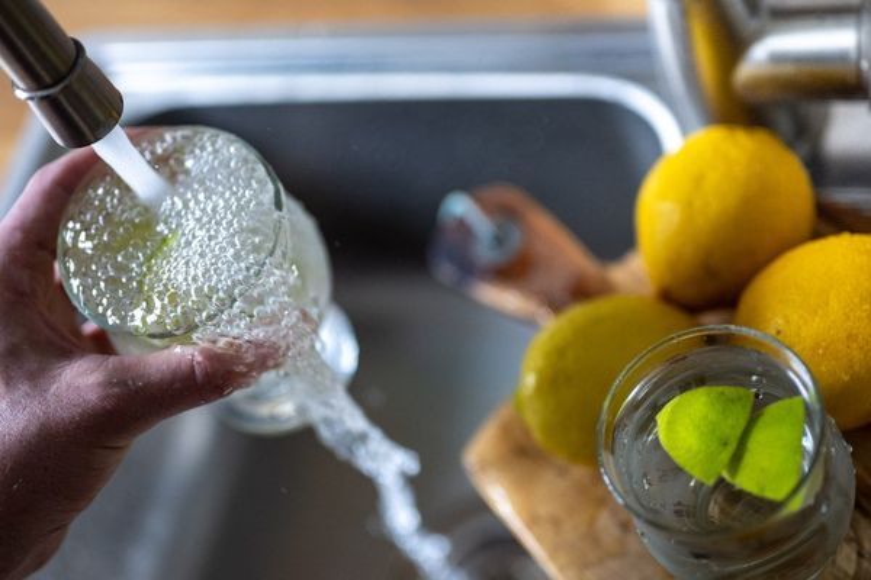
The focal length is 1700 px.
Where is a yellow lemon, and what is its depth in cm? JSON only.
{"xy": [720, 213], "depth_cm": 61.9}
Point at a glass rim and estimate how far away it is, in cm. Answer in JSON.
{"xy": [105, 171], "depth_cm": 63.1}
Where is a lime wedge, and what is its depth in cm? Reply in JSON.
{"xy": [770, 451], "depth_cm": 53.0}
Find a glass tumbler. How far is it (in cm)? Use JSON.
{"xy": [244, 283], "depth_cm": 60.0}
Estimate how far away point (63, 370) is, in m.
0.587
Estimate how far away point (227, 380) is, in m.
0.577
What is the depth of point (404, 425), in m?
0.839
